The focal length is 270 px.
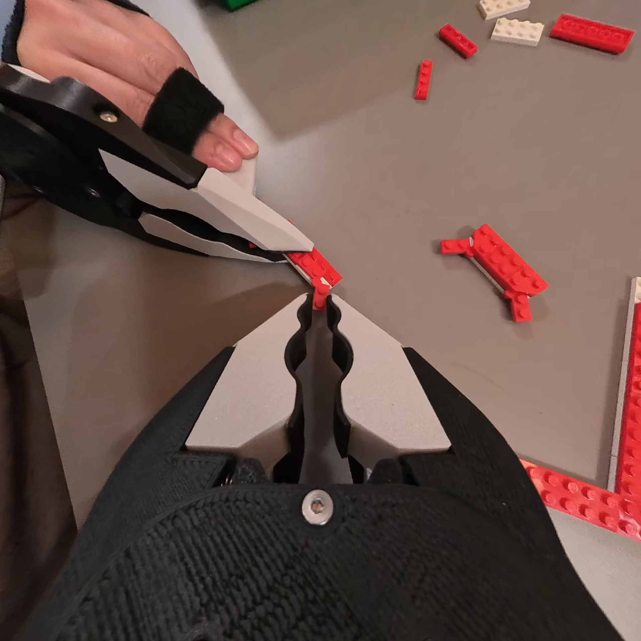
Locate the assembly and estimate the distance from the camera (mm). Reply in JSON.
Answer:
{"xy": [313, 263], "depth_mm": 157}

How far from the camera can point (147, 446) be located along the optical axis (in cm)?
6.5

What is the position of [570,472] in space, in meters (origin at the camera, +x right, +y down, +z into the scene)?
(0.123, 0.075, 0.132)

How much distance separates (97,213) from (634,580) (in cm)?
32.7

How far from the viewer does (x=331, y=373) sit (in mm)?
155

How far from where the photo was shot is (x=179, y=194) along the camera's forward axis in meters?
0.12

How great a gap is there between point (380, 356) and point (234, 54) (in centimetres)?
28.2

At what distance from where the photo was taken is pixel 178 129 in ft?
0.40

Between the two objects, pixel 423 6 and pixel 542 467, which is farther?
pixel 423 6

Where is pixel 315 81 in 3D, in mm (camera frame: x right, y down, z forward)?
(-3, -184, 207)

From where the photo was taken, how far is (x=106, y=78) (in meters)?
0.12

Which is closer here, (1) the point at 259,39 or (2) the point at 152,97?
(2) the point at 152,97

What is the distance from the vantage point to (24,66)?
0.11 m

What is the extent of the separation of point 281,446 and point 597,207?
0.733ft

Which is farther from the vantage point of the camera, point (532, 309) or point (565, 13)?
point (565, 13)

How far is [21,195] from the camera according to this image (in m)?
0.20

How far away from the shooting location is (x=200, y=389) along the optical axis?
8.0cm

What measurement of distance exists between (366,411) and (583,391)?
0.14 m
